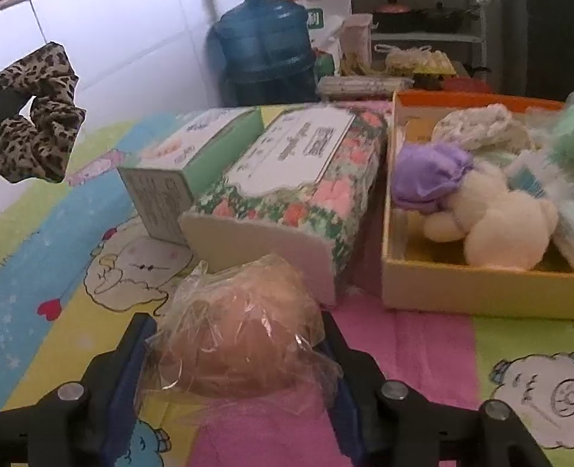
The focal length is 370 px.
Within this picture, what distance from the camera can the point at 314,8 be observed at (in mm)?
1129

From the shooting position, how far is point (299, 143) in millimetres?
209

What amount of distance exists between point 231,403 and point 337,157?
0.464ft

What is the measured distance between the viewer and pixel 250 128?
24.5cm

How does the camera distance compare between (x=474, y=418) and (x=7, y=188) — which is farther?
(x=7, y=188)

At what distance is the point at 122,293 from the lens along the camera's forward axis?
8.74 inches

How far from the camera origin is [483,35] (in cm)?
148.0

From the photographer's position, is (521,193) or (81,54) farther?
(81,54)

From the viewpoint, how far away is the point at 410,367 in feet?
0.51

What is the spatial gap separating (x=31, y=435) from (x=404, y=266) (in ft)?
0.49

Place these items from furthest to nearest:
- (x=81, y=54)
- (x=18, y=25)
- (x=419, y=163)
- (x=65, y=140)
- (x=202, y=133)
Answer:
(x=81, y=54) → (x=18, y=25) → (x=202, y=133) → (x=419, y=163) → (x=65, y=140)

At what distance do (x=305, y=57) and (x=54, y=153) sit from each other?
0.91 m

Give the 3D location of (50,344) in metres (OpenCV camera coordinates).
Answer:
(-0.153, 0.075, 0.194)

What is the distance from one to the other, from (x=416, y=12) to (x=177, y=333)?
2.06 m

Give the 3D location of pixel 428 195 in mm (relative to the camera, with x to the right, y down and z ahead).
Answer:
(75, -19, 182)

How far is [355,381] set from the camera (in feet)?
0.27

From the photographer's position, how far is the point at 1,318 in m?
0.22
